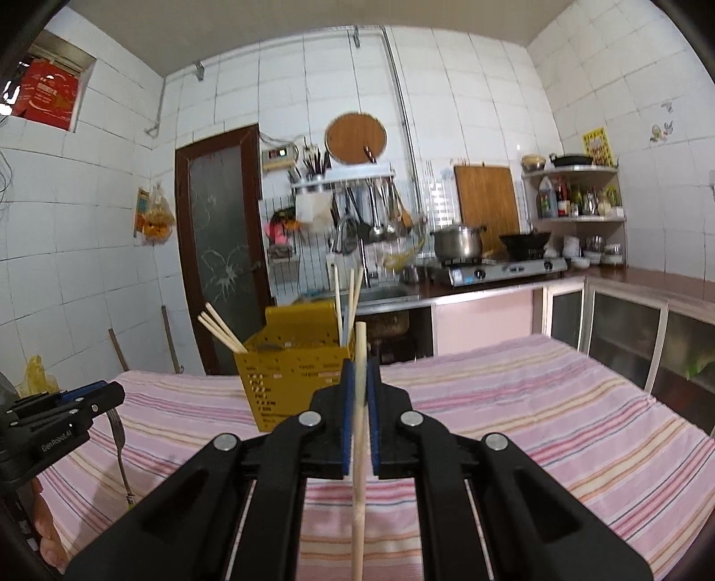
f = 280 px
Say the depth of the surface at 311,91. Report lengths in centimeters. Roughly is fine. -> Somewhere near 143 cm.
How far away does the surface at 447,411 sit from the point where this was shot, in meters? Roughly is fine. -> It's about 0.34 m away.
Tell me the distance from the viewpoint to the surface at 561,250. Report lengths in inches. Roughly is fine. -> Depth: 63 in.
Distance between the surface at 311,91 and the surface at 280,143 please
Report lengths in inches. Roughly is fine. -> It's about 17 in.
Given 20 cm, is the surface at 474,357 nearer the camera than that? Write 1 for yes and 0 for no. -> 0
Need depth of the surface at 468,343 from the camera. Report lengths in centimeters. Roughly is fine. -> Maybe 116 cm.
